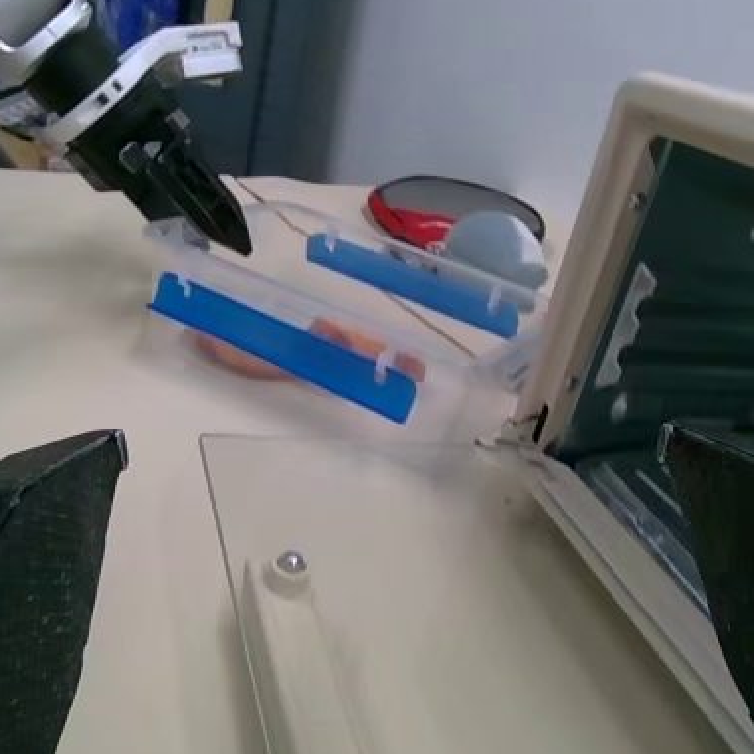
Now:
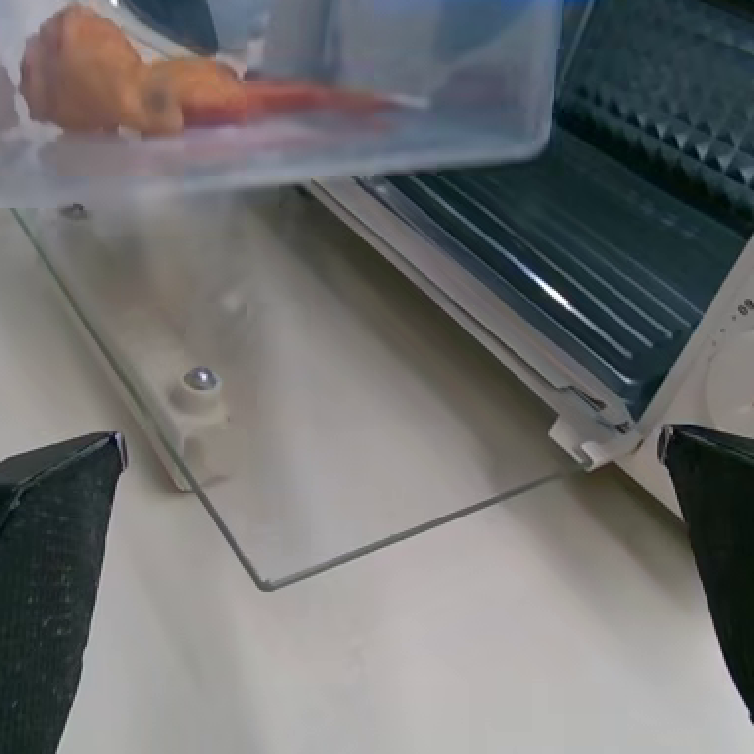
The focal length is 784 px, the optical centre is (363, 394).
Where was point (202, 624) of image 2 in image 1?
out of view
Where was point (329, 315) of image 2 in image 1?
[578, 723]
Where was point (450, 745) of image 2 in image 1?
out of view
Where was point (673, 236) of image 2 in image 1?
out of view
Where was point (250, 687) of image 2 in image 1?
out of view
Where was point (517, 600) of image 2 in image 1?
out of view
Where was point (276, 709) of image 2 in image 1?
out of view
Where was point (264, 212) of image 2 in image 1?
[511, 543]
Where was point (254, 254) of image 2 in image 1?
[492, 607]
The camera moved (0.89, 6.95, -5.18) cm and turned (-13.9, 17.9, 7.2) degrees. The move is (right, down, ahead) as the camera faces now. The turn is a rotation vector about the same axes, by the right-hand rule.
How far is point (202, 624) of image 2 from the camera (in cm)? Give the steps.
Match in image 1: out of view, so can't triangulate
Depth by eye ~ 20.1 cm
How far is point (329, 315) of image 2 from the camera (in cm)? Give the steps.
Match in image 1: (578, 723)
Lens distortion: small
Corrected for the turn = (578, 723) rotated by (13.9, -17.9, -7.2) degrees = (346, 496)
Disparity in y = 496 - 315 = 181 px
Pixels from centre = 496 - 394 = 102 px
Depth = (focal length * move down - pixels from centre * move ahead) / disparity = (784 * 6.95 - 102 * (-5.18)) / 181 = (5448.8 - (-528.36)) / 181 = 5977.16 / 181 = 33.0 cm
